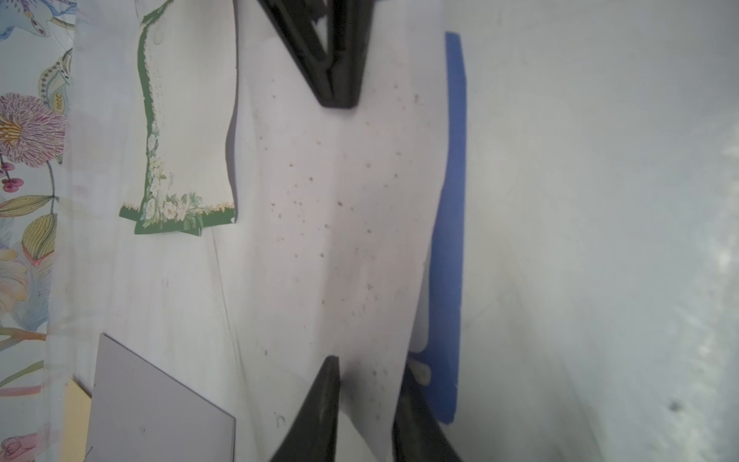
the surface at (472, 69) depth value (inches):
3.5
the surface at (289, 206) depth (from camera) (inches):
5.0
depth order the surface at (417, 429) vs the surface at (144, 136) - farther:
surface at (144, 136)
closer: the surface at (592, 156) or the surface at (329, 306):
surface at (592, 156)
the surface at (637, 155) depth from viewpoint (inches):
2.6
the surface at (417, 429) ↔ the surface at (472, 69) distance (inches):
4.0
